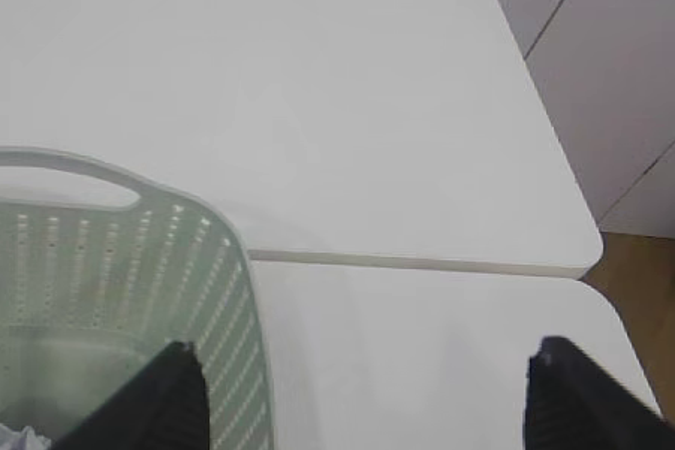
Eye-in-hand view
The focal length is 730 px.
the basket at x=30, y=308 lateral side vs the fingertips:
left
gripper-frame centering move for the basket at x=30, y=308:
left: 5.4 in / down: 3.7 in
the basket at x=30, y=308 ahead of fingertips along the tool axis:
6.6 in
